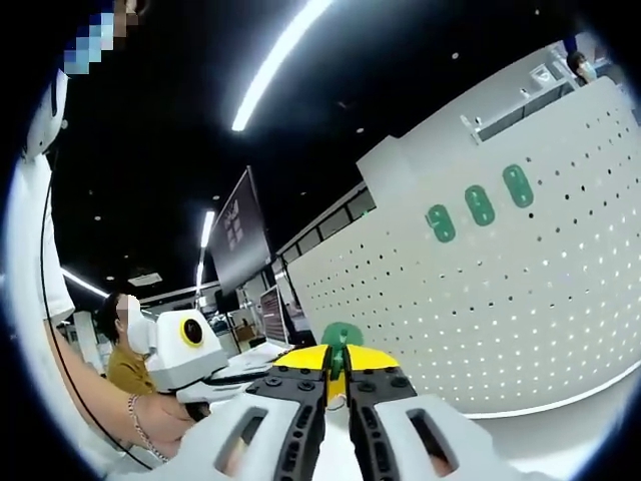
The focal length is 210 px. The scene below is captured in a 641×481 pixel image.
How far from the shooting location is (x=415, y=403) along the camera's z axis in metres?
0.05

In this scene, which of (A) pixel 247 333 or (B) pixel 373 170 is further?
(A) pixel 247 333

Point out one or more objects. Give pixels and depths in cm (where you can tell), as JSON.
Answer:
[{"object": "green hook", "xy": [342, 334], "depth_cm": 12.3}, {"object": "seated person", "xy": [126, 351]}, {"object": "white table", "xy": [561, 441]}]

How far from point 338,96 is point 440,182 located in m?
2.28

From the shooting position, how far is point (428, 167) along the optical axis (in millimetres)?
2475

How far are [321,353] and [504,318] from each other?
0.723 ft

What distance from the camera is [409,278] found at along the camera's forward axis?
269 mm

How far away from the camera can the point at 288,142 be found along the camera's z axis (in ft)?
7.75

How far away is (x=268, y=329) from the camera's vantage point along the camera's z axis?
0.91 metres

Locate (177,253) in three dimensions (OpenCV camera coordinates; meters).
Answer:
(-3.181, 0.130, 3.500)

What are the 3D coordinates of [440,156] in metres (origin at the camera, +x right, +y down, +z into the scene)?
(1.386, -1.163, 2.319)

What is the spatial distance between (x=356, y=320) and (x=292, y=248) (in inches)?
207.17

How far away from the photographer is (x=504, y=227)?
169mm

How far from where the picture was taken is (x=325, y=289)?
406 millimetres

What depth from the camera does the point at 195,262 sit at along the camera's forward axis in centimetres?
418.0

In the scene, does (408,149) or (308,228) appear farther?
(308,228)

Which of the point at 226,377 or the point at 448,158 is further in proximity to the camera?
the point at 448,158

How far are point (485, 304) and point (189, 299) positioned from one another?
6.58 meters
